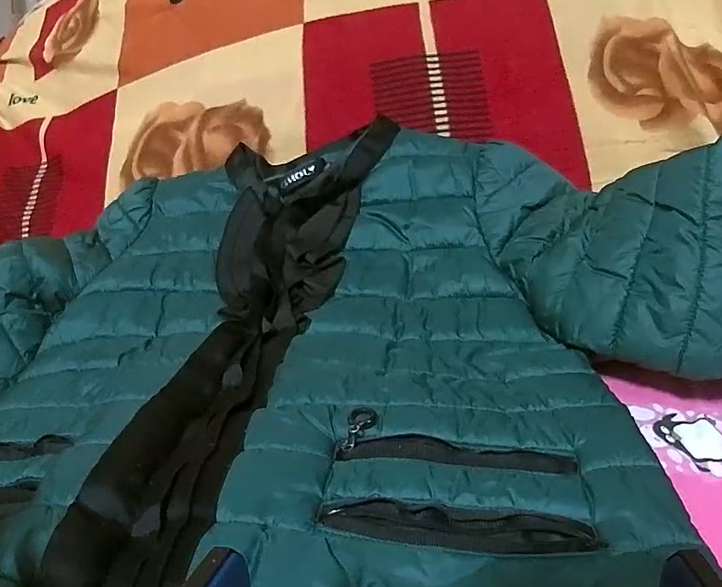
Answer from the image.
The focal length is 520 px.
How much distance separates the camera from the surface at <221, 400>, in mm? I'd say 289 mm.
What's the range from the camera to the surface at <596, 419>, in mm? About 239 mm.
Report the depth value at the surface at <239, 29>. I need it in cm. It's about 57.0 cm away.
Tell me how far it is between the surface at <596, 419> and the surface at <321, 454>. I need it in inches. It's about 5.4 in.
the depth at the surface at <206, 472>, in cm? Approximately 22.1 cm.
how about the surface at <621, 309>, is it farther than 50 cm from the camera No
